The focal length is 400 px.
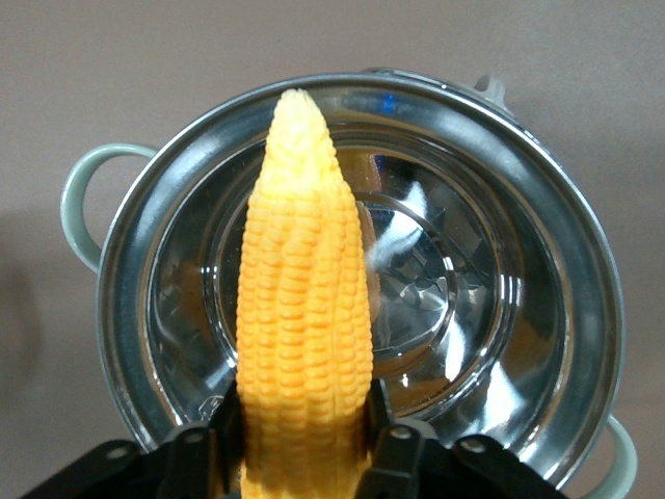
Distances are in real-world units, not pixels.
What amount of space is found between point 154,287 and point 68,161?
0.201 metres

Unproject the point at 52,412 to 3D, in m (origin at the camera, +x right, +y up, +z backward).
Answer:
(-0.266, -0.152, -0.375)

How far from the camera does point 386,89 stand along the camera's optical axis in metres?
0.150

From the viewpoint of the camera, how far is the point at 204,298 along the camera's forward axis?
0.221 meters

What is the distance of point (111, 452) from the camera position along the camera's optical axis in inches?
4.13

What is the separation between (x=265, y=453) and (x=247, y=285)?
57mm

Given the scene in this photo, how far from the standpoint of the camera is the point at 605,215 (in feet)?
0.915

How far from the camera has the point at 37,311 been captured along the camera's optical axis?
13.94 inches

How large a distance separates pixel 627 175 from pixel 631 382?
156 millimetres

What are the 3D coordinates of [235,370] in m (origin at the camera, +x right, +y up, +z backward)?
(-0.056, -0.067, -0.225)

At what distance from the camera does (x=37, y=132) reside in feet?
1.046

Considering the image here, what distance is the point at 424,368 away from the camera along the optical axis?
24.2 cm

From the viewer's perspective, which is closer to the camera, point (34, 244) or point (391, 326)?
point (391, 326)

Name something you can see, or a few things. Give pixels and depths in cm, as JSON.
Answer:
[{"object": "corn", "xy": [303, 313], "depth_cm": 12.8}, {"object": "bare pot floor", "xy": [468, 301], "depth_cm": 22.7}]

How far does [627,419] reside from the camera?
307 mm

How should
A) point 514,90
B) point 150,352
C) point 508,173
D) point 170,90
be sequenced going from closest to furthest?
1. point 508,173
2. point 150,352
3. point 514,90
4. point 170,90

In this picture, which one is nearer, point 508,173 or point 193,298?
point 508,173

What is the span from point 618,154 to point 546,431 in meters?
0.196
